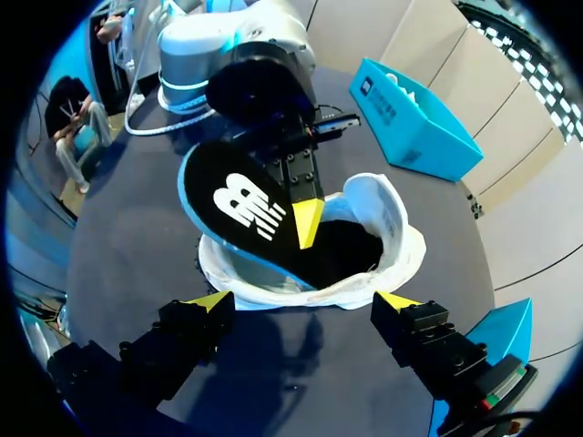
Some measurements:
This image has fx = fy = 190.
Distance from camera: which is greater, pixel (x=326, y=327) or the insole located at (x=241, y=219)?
pixel (x=326, y=327)
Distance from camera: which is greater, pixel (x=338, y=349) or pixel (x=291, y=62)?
pixel (x=338, y=349)
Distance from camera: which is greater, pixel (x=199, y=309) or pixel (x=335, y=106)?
pixel (x=335, y=106)
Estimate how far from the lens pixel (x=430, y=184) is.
around 401 mm
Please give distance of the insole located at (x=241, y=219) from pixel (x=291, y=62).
around 122 mm
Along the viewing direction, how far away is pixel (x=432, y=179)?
around 413 mm
